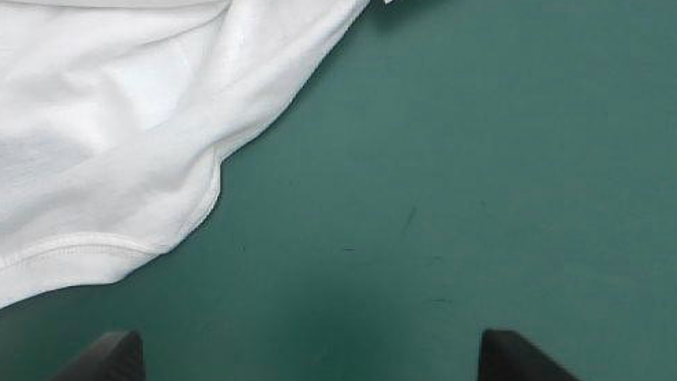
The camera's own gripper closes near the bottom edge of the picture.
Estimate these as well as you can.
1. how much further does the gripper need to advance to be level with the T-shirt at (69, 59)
0.273 m.
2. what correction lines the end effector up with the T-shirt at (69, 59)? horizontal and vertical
Left by 0.127 m and up by 0.013 m.
